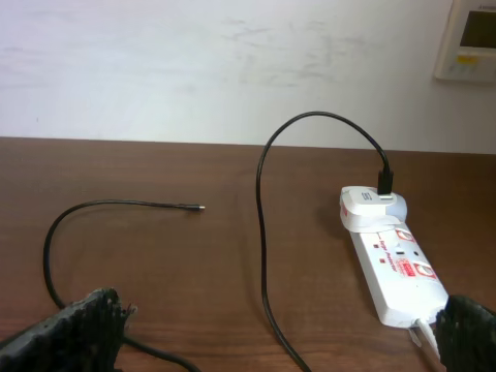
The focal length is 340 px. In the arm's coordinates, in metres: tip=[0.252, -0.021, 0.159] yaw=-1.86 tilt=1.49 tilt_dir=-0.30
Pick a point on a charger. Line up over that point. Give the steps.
Charger: at (261, 223)
Spot straight below the gripper: below the image
Offset right in the image ≈ -0.018 m
Offset up in the image ≈ 0.257 m
Image right, in the arm's axes = (cos(yaw), sin(yaw)) = (cos(-1.86), sin(-1.86)) = (-0.285, -0.958)
Image up, in the arm's axes = (-sin(yaw), cos(yaw)) = (0.958, -0.285)
Move = offset right × image right + offset up × image up = -0.018 × (-0.285, -0.958) + 0.257 × (0.958, -0.285) = (0.251, -0.056) m
New position = tip + move = (0.252, -0.021) + (0.251, -0.056) = (0.503, -0.077) m
Length of the move = √(0.251² + (-0.056)²) = 0.257 m
Already lined up (within 0.02 m)? 0.257 ≥ 0.02, so no
